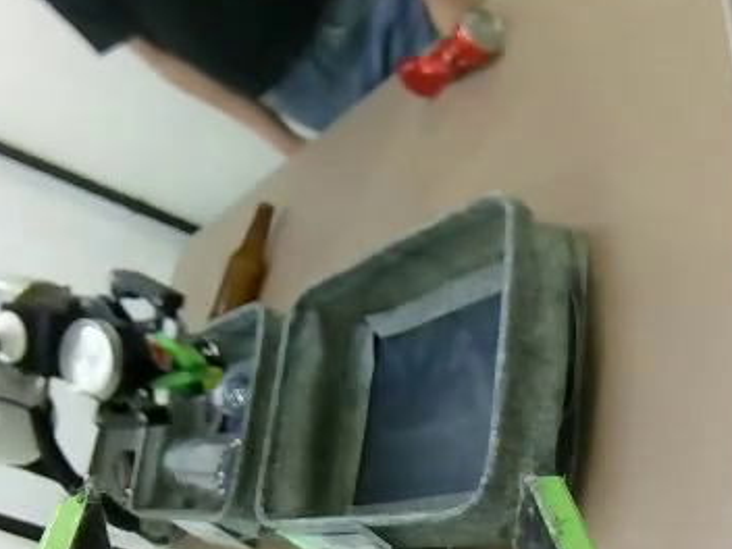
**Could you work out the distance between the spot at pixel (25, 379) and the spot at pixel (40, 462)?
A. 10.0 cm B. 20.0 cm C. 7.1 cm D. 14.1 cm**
A.

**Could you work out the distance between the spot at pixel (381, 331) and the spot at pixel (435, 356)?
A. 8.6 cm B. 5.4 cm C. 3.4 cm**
A.

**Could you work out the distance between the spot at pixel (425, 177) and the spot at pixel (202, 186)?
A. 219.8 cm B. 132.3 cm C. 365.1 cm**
B.

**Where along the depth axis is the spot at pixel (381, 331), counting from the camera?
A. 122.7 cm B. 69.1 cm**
B.

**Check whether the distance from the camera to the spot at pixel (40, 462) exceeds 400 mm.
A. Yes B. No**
A.

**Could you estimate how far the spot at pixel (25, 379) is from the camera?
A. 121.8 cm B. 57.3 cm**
B.

